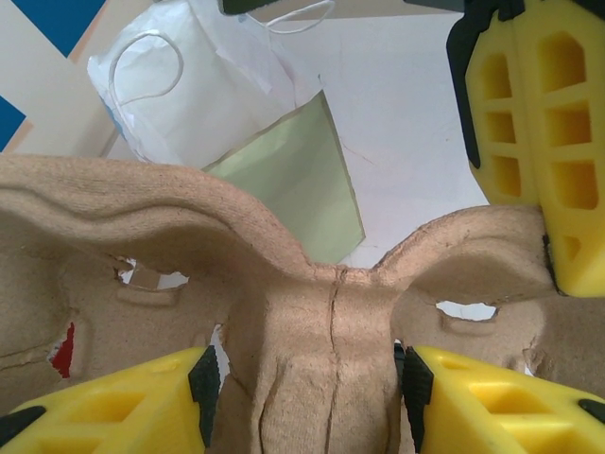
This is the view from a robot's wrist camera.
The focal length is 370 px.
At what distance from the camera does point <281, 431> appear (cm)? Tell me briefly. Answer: Maybe 7.5 centimeters.
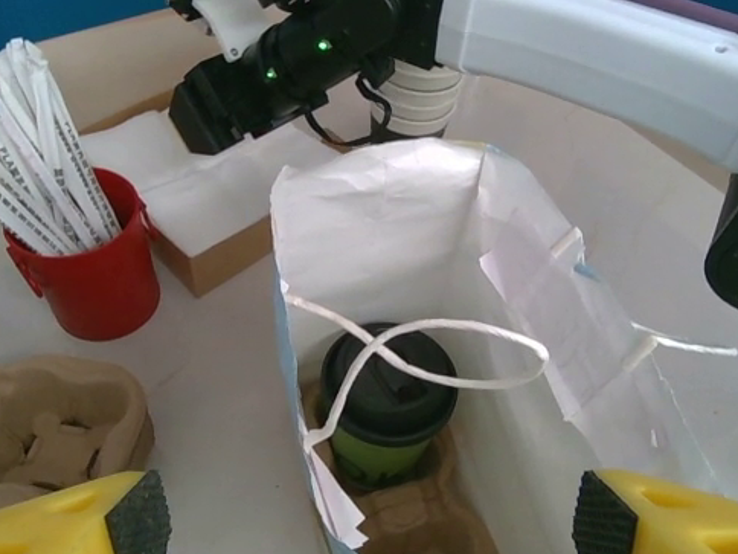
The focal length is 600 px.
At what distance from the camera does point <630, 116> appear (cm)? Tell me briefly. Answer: Maybe 31.0 centimeters.
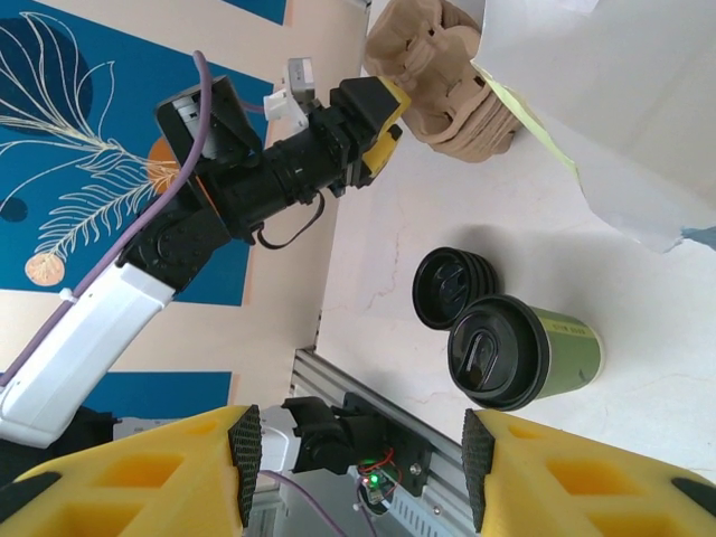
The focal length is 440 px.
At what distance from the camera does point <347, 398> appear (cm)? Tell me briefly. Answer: Maybe 69.3 centimeters.
